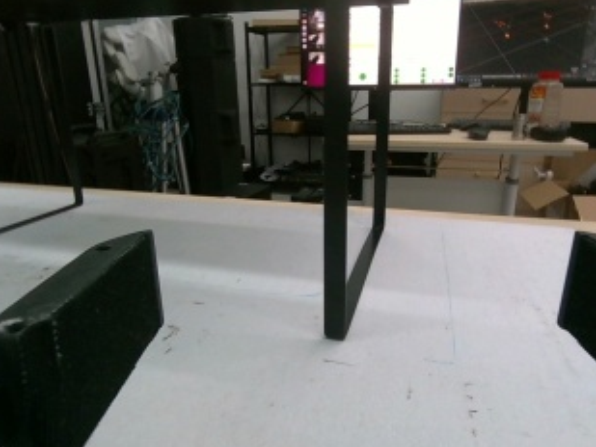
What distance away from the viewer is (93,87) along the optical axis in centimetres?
236.2

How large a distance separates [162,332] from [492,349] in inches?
7.25

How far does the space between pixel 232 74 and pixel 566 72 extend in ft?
5.77

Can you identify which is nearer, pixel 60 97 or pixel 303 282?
pixel 303 282

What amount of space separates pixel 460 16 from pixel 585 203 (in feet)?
3.13

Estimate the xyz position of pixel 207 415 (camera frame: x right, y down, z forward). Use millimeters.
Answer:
(-39, 83, 184)

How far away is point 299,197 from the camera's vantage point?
1744 millimetres

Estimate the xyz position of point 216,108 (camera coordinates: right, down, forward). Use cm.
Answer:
(-46.3, -66.1, 243.3)

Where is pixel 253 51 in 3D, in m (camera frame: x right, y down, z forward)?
(-0.343, -1.352, 3.288)

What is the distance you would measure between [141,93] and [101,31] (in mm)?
376

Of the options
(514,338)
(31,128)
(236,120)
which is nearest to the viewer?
(514,338)

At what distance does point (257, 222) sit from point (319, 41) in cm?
140.3

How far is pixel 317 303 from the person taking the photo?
0.27 meters

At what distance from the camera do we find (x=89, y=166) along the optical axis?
189.9 centimetres

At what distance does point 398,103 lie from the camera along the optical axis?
2.97 m

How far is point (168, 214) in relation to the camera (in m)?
0.47

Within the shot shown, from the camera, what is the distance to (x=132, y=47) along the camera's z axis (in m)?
2.44

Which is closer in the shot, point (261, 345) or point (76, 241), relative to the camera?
point (261, 345)

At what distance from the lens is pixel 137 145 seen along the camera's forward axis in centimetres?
216.3

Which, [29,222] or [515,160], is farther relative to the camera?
[515,160]

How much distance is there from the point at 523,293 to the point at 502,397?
0.368 ft

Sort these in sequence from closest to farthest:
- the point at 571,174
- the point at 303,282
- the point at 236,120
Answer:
the point at 303,282 < the point at 571,174 < the point at 236,120

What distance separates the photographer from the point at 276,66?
10.461 feet
